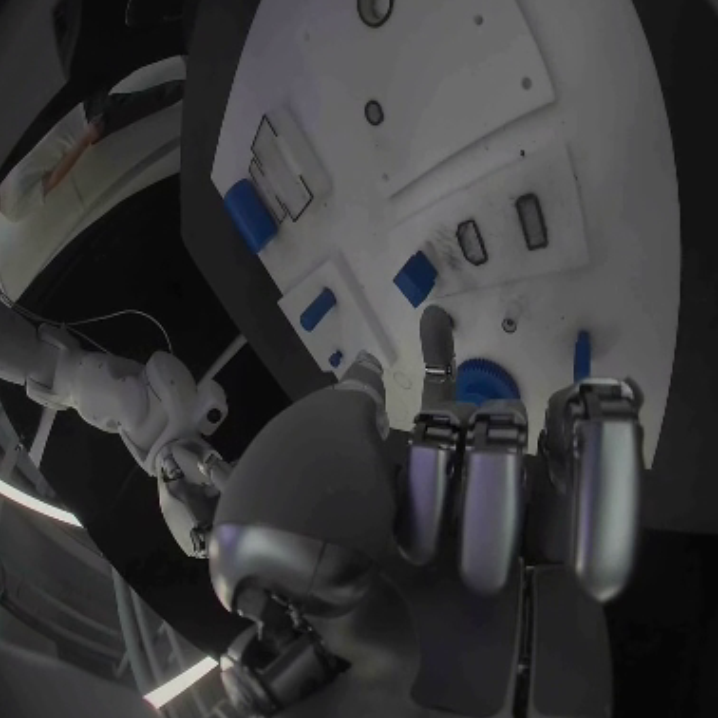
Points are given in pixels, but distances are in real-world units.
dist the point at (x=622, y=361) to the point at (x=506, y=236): 10 cm
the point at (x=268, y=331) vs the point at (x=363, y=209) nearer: the point at (x=363, y=209)
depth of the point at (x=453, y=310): 19 cm
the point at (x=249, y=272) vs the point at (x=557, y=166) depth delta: 32 cm
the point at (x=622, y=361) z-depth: 11 cm
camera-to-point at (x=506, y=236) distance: 12 cm
